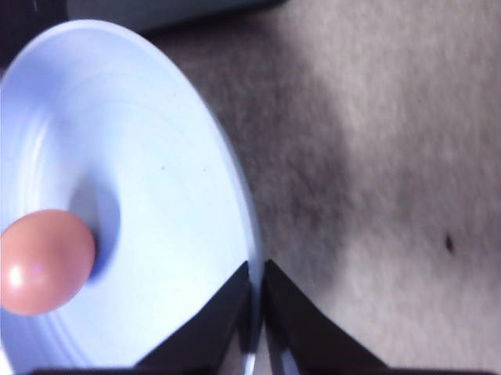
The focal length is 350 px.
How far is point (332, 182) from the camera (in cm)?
14.2
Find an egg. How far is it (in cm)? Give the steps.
Position in the image: (43, 262)
Endpoints: (48, 209), (48, 312)
Size in pixels = 312 - 209 = 103 px
True size ≈ 4.8 cm
Distance from the camera = focal length × true size / size in pixels = 350 × 4.8 / 103 = 16.3 cm
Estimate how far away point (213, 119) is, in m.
0.108
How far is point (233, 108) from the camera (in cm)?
16.3
